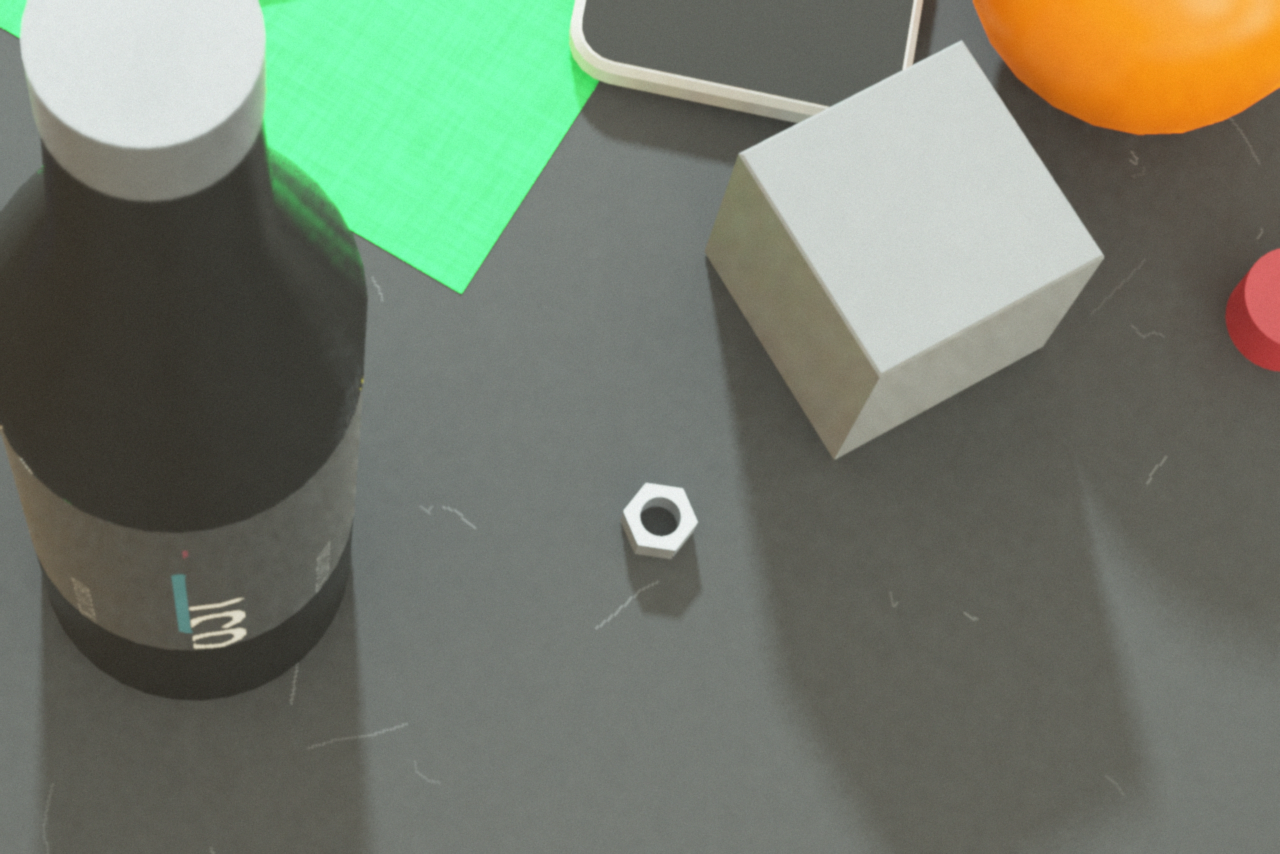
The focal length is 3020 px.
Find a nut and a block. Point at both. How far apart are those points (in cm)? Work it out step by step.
Nut: pixel (668, 502), depth ≈ 60.1 cm
Block: pixel (898, 248), depth ≈ 57.3 cm
Gap across the image ≈ 6.5 cm
Depth gap = 60.1 - 57.3 = 2.8 cm
Straight-line distance = √(gap across the image² + depth gap²) = √(6.5² + 2.8²) = 7.1 cm
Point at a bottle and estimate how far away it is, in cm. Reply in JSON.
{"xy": [177, 351], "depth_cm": 42.8}
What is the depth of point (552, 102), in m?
0.630
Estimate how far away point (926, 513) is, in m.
0.611
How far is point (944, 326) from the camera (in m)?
0.569
